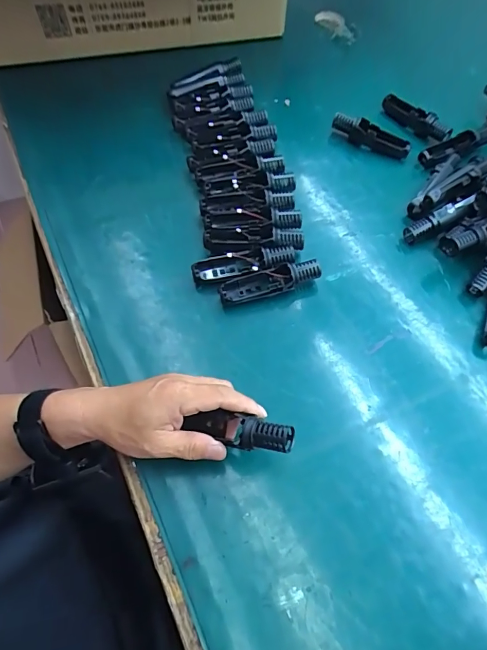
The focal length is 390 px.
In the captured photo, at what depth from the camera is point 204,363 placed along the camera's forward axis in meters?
0.427

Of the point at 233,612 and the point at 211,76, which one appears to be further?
the point at 211,76

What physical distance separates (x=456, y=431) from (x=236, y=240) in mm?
330

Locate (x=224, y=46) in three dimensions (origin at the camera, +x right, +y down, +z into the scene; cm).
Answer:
(-3.0, -48.1, 75.3)

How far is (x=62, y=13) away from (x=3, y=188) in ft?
3.284

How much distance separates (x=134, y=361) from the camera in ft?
1.388

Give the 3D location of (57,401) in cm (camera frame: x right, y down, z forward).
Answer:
(-16.2, 6.9, 34.5)

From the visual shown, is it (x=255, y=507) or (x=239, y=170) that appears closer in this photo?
(x=255, y=507)

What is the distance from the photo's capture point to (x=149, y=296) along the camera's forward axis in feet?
1.547

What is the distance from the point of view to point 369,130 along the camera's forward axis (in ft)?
1.980

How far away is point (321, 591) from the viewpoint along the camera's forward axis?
31.2 centimetres

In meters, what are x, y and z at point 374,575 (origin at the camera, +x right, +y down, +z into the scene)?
(0.116, 0.222, 0.319)

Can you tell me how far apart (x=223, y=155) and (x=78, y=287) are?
260mm

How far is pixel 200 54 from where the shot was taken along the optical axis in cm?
71.9

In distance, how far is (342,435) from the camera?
15.05 inches

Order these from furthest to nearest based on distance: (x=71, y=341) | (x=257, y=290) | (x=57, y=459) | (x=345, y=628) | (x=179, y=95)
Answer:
(x=71, y=341)
(x=179, y=95)
(x=257, y=290)
(x=57, y=459)
(x=345, y=628)

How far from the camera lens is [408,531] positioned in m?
0.337

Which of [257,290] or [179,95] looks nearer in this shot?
[257,290]

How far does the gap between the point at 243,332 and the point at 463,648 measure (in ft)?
1.174

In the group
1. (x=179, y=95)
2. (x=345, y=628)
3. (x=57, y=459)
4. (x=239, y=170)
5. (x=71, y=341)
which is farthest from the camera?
(x=71, y=341)

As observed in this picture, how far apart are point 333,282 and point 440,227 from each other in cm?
16.9

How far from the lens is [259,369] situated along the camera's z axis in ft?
1.387

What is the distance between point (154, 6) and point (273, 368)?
593mm
